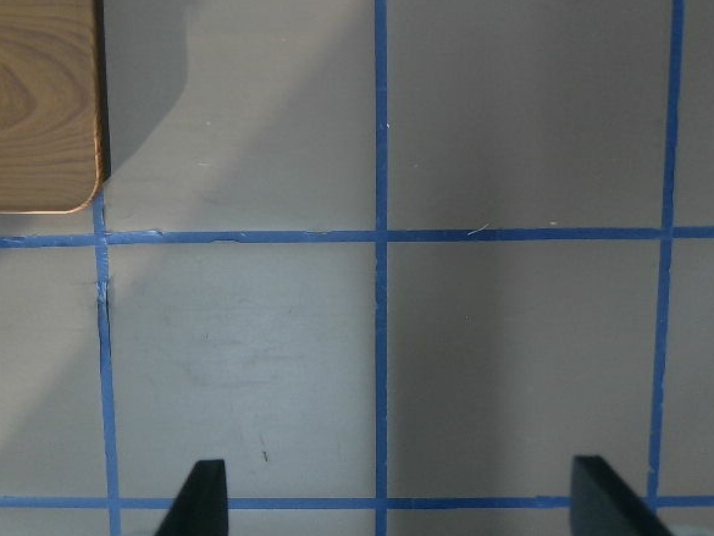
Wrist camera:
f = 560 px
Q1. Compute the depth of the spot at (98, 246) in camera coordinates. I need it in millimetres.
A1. It's 482mm away.

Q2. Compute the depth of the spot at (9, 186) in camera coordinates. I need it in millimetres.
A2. It's 472mm away.

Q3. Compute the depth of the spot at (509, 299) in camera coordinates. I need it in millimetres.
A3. It's 484mm away.

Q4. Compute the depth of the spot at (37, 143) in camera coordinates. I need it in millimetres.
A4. It's 469mm away.

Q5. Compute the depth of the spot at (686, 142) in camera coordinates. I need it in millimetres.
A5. It's 469mm away.

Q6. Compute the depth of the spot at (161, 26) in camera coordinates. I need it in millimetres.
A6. It's 463mm away.

